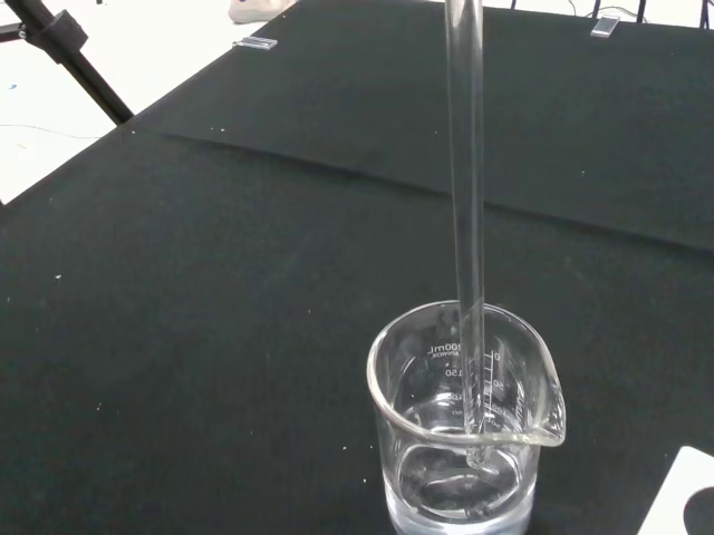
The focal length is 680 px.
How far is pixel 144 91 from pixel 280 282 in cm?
200.5

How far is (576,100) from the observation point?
577 mm

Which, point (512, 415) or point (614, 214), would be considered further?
point (614, 214)

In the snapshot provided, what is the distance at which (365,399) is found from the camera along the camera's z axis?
0.36m

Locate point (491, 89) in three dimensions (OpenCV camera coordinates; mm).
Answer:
(116, -158, 604)

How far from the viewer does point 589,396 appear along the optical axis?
1.163ft

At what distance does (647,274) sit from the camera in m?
0.42

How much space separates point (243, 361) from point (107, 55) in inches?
94.38

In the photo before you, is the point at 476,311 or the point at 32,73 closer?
the point at 476,311

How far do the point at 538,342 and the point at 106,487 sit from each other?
8.85 inches

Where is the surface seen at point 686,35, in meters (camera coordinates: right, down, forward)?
(0.308, -0.221, 0.649)

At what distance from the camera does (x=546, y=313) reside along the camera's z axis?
40.0cm

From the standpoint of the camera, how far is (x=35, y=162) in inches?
72.37

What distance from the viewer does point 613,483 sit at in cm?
31.8

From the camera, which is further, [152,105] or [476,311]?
[152,105]

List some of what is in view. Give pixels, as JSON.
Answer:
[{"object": "glass rod", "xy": [466, 213]}]

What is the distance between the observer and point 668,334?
1.249 feet

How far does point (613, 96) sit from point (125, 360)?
1.438 ft
